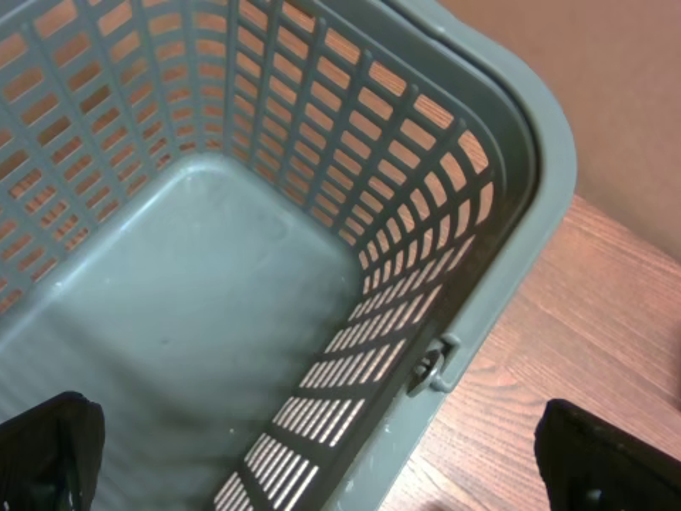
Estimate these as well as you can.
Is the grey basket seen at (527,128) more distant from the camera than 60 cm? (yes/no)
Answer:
No
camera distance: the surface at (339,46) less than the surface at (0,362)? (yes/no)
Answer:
Yes
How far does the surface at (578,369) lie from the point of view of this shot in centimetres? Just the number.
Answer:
51
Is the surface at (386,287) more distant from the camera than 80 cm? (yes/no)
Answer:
No
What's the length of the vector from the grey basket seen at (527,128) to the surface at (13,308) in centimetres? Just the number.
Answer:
41
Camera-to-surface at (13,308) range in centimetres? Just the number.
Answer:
37
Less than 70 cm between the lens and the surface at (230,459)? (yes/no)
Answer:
Yes
